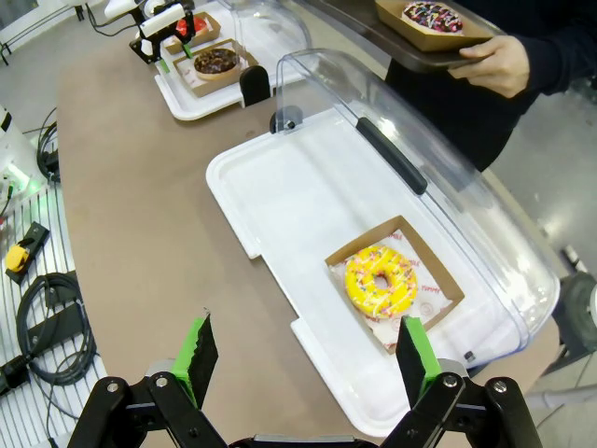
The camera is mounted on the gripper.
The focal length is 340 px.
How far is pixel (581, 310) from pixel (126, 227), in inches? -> I'd say 56.0 inches.
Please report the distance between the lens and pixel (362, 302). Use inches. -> It's roughly 15.5 inches from the lens.
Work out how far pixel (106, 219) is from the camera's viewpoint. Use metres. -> Estimated at 0.483 metres.
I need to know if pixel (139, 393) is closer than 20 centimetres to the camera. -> yes
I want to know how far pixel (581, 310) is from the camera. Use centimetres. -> I'd say 91.5 centimetres.
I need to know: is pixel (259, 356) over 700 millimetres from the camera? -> no
